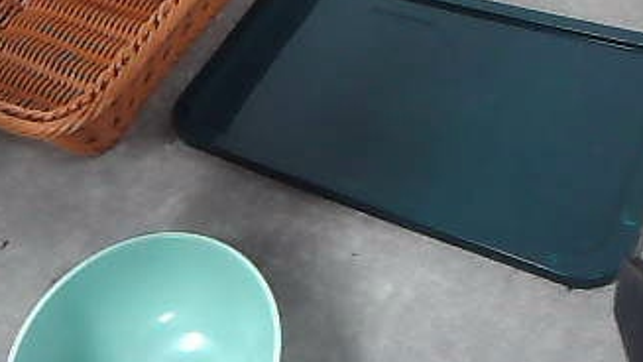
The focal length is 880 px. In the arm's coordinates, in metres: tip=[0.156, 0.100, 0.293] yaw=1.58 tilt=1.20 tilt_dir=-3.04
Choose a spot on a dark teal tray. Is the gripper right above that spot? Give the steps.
Dark teal tray: pixel (512, 132)
Spot straight below the gripper: below the image
Error right in the image ≈ 0.058 m
Error up in the image ≈ 0.252 m
Image right, in the arm's axes = (cos(yaw), sin(yaw)) = (cos(1.58), sin(1.58)) = (-0.009, 1.000)
Image up, in the arm's axes = (-sin(yaw), cos(yaw)) = (-1.000, -0.009)
Move = error right × image right + error up × image up = 0.058 × (-0.009, 1.000) + 0.252 × (-1.000, -0.009) = (-0.253, 0.056) m
New position = tip + move = (0.156, 0.100) + (-0.253, 0.056) = (-0.097, 0.156) m
Length of the move = √((-0.253)² + 0.056²) = 0.259 m
Lined up (within 0.02 m)? 0.259 ≥ 0.02, so no
